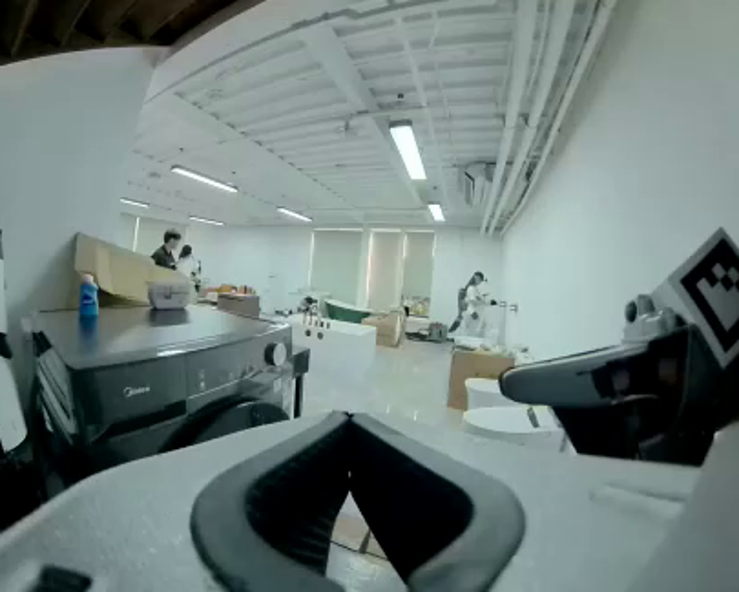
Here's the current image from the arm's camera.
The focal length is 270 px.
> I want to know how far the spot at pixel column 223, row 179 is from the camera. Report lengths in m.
4.35 m.
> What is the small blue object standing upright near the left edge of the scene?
A blue bottle
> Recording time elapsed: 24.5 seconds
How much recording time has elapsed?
The elapsed recording time is 24.5 seconds.
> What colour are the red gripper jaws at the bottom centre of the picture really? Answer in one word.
Black
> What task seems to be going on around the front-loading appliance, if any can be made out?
Unclear; the gripper is empty
